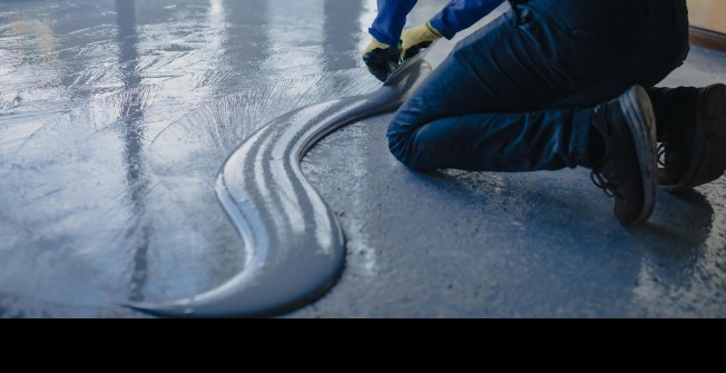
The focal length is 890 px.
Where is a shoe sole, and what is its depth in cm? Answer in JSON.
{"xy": [643, 144], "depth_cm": 167.8}
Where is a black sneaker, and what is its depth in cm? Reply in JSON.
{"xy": [628, 155], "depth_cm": 170.8}
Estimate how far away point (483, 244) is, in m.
1.708
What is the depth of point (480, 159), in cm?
191.5
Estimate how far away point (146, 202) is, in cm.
180.2
